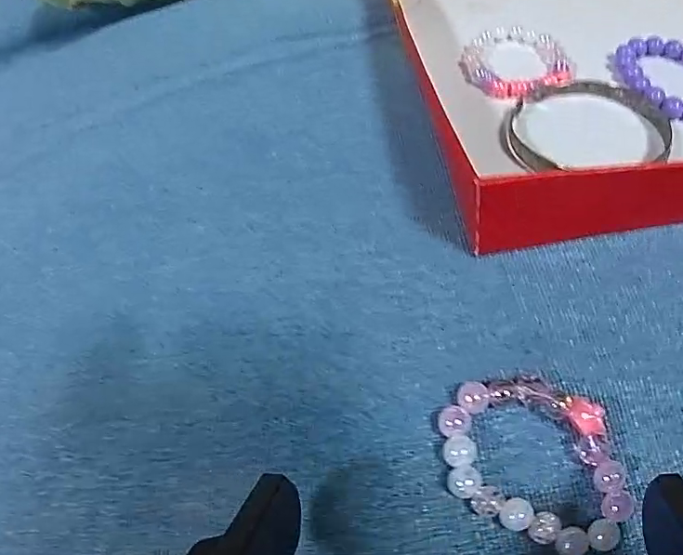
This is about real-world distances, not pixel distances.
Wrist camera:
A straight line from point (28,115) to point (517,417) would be 32.9 centimeters long.
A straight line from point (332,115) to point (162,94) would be 10.5 centimeters long.
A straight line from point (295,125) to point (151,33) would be 18.5 centimeters long.
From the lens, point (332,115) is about 23.7 centimeters away.
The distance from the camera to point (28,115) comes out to 30.9 centimeters.
